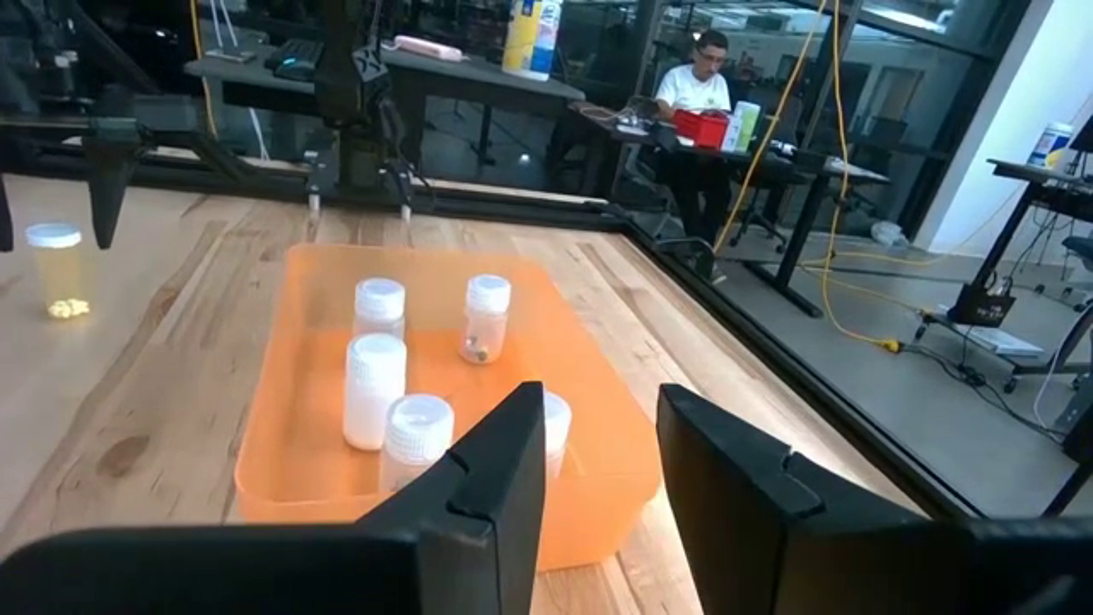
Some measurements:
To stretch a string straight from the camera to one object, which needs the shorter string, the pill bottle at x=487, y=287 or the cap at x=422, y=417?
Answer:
the cap
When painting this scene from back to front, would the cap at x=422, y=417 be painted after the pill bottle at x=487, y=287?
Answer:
yes
